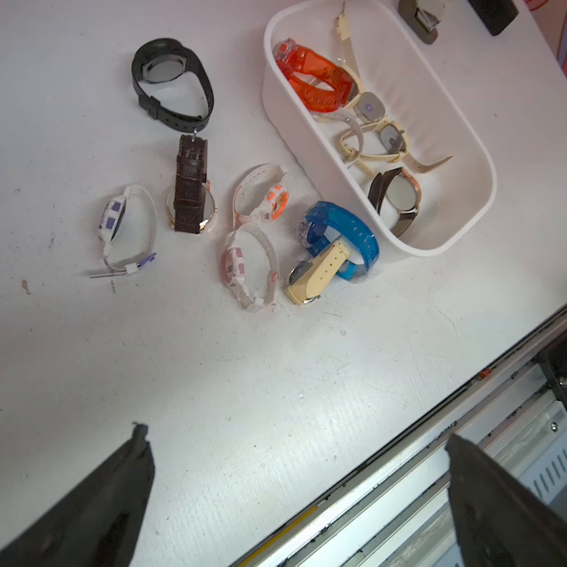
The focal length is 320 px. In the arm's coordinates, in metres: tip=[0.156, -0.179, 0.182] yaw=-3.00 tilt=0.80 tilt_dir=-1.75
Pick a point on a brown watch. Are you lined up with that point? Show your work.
Brown watch: pixel (191, 187)
Spot straight below the gripper: (228, 407)
Offset right in the image ≈ -0.041 m
Offset up in the image ≈ 0.147 m
Image right, in the arm's axes = (cos(yaw), sin(yaw)) = (cos(-3.00), sin(-3.00)) = (-0.990, -0.141)
Image up, in the arm's axes = (-sin(yaw), cos(yaw)) = (0.141, -0.990)
Move = offset right × image right + offset up × image up = -0.041 × (-0.990, -0.141) + 0.147 × (0.141, -0.990) = (0.061, -0.140) m
Goal = tip + move = (0.156, -0.179) + (0.061, -0.140) = (0.217, -0.319) m
Distance to move = √(0.061² + (-0.140)²) = 0.153 m
Lined up (within 0.02 m)? 0.153 ≥ 0.02, so no
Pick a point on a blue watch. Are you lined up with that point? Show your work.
Blue watch: pixel (347, 230)
Spot straight below the gripper: (228, 407)
Offset right in the image ≈ 0.082 m
Offset up in the image ≈ 0.130 m
Image right, in the arm's axes = (cos(yaw), sin(yaw)) = (cos(-3.00), sin(-3.00)) = (-0.990, -0.141)
Image up, in the arm's axes = (-sin(yaw), cos(yaw)) = (0.141, -0.990)
Move = offset right × image right + offset up × image up = 0.082 × (-0.990, -0.141) + 0.130 × (0.141, -0.990) = (-0.063, -0.140) m
Goal = tip + move = (0.156, -0.179) + (-0.063, -0.140) = (0.093, -0.319) m
Distance to move = √((-0.063)² + (-0.140)²) = 0.154 m
Lined up (within 0.02 m)? 0.154 ≥ 0.02, so no
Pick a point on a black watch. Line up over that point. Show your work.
Black watch: pixel (174, 79)
Spot straight below the gripper: (228, 407)
Offset right in the image ≈ -0.066 m
Offset up in the image ≈ 0.275 m
Image right, in the arm's axes = (cos(yaw), sin(yaw)) = (cos(-3.00), sin(-3.00)) = (-0.990, -0.141)
Image up, in the arm's axes = (-sin(yaw), cos(yaw)) = (0.141, -0.990)
Move = offset right × image right + offset up × image up = -0.066 × (-0.990, -0.141) + 0.275 × (0.141, -0.990) = (0.104, -0.263) m
Goal = tip + move = (0.156, -0.179) + (0.104, -0.263) = (0.260, -0.442) m
Distance to move = √(0.104² + (-0.263)²) = 0.283 m
Lined up before the move (within 0.02 m)? 0.283 ≥ 0.02, so no
